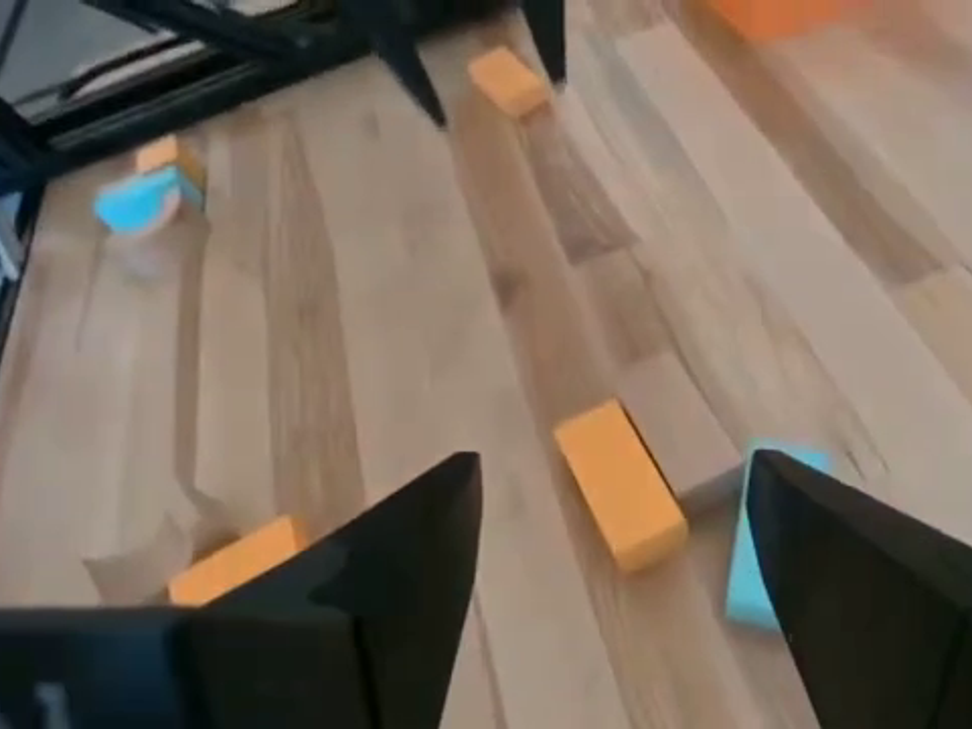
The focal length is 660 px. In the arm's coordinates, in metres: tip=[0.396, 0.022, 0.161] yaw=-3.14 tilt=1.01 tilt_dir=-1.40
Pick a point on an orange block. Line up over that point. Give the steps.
Orange block: pixel (620, 482)
Spot straight below the gripper: (701, 678)
Gap right in the image: about -0.020 m
Gap up in the image: about 0.064 m
Image right, in the arm's axes = (cos(yaw), sin(yaw)) = (cos(-3.14), sin(-3.14)) = (-1.000, -0.002)
Image up, in the arm's axes = (-sin(yaw), cos(yaw)) = (0.002, -1.000)
Move = gap right * image right + gap up * image up = -0.020 * (-1.000, -0.002) + 0.064 * (0.002, -1.000) = (0.020, -0.064) m
Goal = tip + move = (0.396, 0.022) + (0.020, -0.064) = (0.416, -0.042) m
Distance to move = sqrt(0.020^2 + (-0.064)^2) = 0.067 m
Lined up before moving (within 0.02 m)? 0.067 >= 0.02, so no
